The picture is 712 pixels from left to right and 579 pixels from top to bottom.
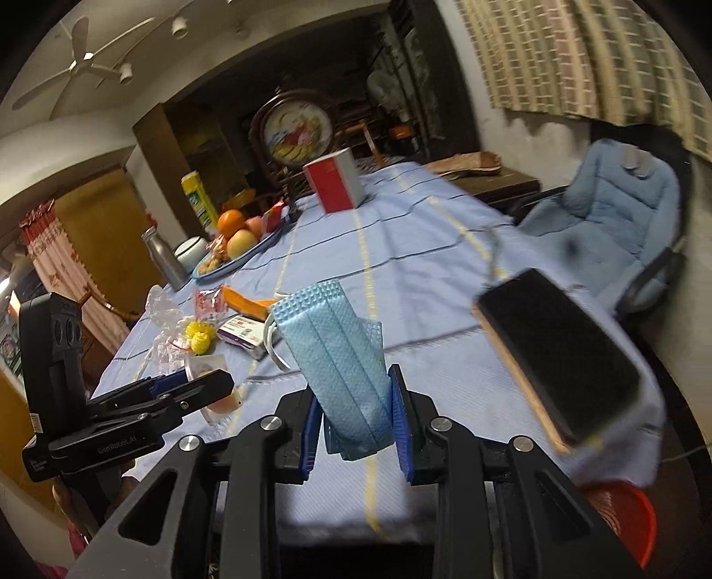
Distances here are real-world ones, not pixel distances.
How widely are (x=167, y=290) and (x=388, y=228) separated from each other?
72.9 cm

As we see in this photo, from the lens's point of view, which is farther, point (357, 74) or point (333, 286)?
point (357, 74)

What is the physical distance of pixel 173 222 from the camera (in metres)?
2.219

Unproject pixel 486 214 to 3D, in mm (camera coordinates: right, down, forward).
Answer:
(200, -139, 376)

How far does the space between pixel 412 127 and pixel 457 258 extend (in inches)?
98.36

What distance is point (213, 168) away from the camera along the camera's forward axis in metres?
2.495

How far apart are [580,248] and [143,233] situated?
10.315 ft

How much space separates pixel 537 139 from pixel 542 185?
0.247m

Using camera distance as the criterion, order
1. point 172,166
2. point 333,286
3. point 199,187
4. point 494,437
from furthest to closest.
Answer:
point 172,166, point 199,187, point 494,437, point 333,286

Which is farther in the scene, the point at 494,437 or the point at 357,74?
the point at 357,74

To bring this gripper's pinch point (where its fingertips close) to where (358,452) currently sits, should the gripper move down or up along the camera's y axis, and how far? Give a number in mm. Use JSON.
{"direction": "down", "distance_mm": 23}

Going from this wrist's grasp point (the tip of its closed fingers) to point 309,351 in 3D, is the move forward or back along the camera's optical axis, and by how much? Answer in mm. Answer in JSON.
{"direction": "back", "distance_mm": 34}

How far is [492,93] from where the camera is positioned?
0.948 meters

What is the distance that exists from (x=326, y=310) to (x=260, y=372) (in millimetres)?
233

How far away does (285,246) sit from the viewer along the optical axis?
599 mm

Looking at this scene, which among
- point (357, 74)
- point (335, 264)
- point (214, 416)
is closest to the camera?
point (214, 416)

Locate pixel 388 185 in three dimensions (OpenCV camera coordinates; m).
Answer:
(0.083, -0.318, 0.686)

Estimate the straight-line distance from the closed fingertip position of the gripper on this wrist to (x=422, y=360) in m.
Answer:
0.120

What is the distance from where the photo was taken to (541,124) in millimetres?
828

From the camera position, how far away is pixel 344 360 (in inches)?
3.86

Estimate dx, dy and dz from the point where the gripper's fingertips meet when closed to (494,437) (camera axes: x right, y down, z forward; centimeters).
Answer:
(9.1, 5.3, 2.3)

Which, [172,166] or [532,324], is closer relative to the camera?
[532,324]

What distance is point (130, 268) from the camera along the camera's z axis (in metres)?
1.782

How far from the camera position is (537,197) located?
713 millimetres

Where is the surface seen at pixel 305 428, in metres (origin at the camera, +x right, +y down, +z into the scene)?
(-0.016, 0.039, 0.078)

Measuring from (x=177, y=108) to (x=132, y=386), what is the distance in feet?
10.113

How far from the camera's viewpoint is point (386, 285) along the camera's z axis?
1.120ft
